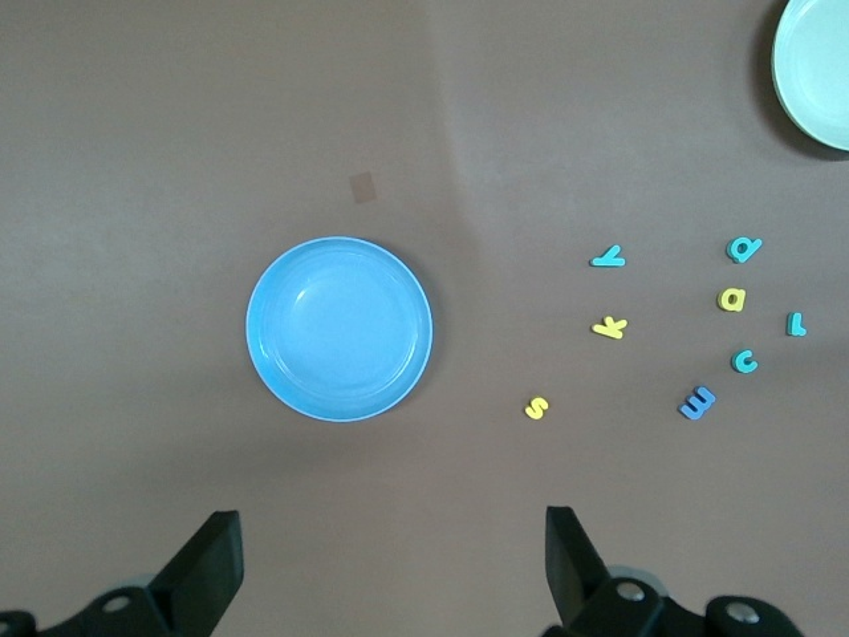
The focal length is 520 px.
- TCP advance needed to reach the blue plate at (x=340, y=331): 40.1 cm.
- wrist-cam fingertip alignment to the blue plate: Left by 8.7 cm, up by 2.0 cm.
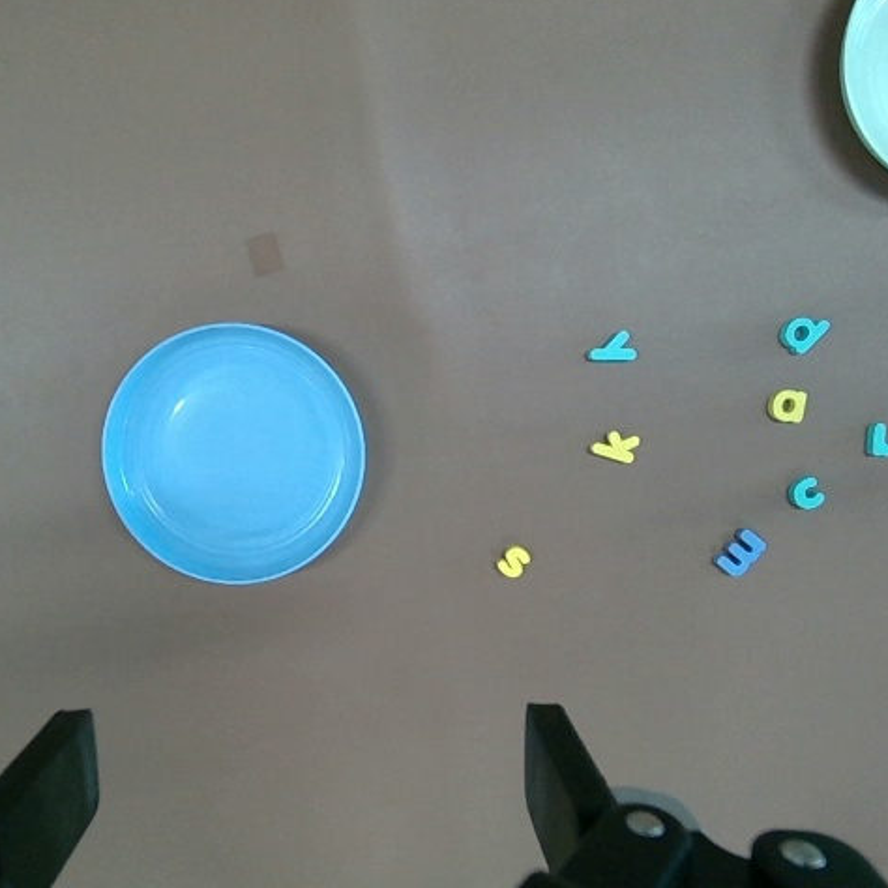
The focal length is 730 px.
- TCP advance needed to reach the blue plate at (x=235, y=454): 40.2 cm.
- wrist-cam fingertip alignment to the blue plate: Left by 8.7 cm, up by 2.1 cm.
